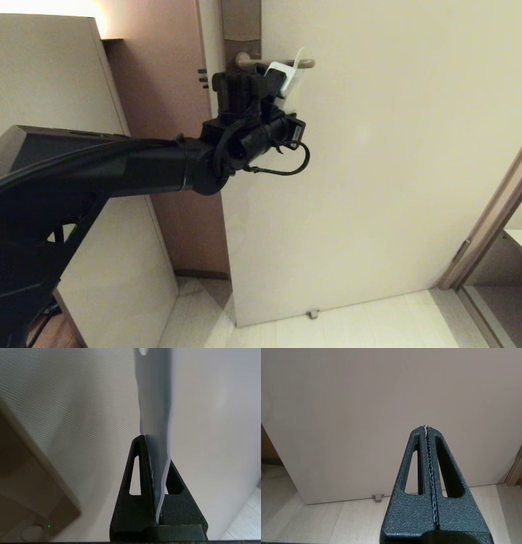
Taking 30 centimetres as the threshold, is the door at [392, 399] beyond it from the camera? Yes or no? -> Yes
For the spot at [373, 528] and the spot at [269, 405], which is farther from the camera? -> The spot at [373, 528]
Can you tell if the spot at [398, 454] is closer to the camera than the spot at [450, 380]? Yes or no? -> No
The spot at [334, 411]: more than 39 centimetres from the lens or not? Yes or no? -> Yes
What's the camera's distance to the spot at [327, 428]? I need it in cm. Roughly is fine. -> 63 centimetres
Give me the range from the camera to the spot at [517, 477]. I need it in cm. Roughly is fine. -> 83 centimetres
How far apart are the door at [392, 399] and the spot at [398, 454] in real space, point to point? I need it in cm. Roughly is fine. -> 22 centimetres
